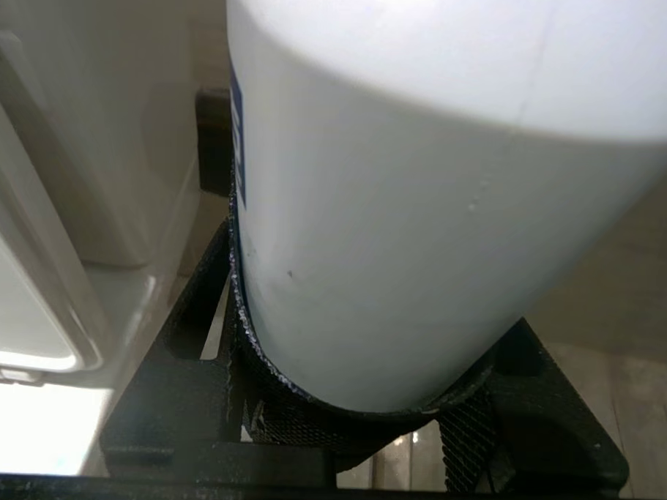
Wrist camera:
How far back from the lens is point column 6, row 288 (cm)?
Roughly 22.6 cm
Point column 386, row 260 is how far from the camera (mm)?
Roughly 52 mm
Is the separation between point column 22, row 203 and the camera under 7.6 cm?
Nope
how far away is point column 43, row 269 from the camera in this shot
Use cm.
Roughly 21.4 cm
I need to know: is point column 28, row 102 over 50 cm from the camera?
Nope
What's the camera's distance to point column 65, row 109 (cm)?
Roughly 20.6 cm
